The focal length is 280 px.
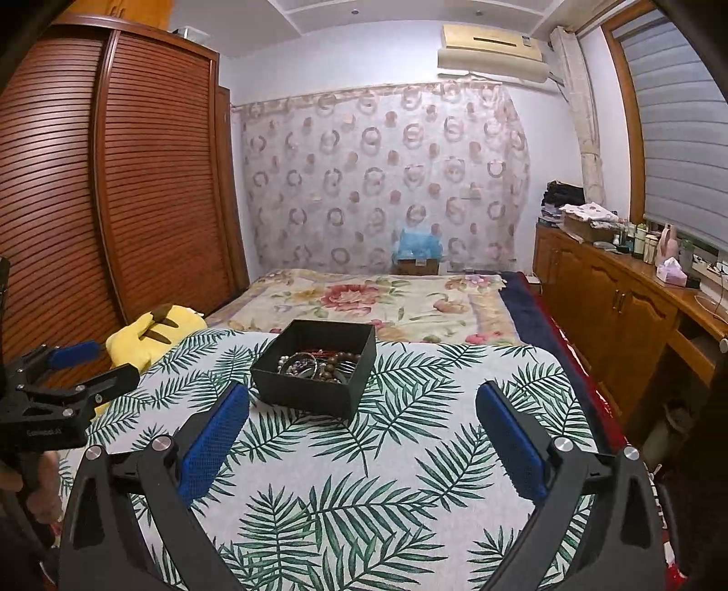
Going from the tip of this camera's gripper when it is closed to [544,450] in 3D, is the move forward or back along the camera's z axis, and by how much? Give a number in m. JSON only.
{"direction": "back", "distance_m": 0.067}

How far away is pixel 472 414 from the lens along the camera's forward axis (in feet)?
0.964

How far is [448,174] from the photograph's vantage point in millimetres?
1883

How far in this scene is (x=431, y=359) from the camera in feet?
1.290

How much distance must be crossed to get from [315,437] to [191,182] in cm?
127.5

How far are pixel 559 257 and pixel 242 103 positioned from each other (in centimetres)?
281.6

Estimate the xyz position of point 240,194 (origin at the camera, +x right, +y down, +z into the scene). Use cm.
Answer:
(-105.3, -97.1, 212.2)

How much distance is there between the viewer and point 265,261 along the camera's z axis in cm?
241.3

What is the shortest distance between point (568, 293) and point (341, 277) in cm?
144.5

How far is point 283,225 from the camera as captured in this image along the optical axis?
2246mm

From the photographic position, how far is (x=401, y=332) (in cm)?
100.7

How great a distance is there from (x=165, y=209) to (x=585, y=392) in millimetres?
1633

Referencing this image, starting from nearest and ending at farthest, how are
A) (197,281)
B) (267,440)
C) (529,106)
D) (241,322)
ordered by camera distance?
(267,440), (241,322), (197,281), (529,106)

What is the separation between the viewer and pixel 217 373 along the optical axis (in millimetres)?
395

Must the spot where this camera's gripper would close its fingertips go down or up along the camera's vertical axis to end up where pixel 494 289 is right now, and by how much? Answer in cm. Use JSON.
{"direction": "up", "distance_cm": 12.1}

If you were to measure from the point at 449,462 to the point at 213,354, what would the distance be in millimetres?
415

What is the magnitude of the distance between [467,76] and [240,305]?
7.381 ft

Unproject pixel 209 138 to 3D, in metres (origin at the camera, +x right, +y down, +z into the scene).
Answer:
(-0.776, -0.853, 1.079)

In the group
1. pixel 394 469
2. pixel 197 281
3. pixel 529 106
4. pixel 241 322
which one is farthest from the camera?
pixel 529 106

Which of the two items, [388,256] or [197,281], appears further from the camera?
[388,256]

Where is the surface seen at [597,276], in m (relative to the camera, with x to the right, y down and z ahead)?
(1.275, -0.166, 1.122)

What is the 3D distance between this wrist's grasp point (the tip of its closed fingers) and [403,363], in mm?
276

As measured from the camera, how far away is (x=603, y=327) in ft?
3.479

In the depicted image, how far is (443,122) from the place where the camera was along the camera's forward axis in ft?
5.612

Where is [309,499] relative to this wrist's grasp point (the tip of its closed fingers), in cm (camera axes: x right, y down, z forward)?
(-5.1, 14.4, 8.4)

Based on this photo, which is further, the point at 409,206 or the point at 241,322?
the point at 409,206

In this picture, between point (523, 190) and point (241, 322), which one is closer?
point (241, 322)
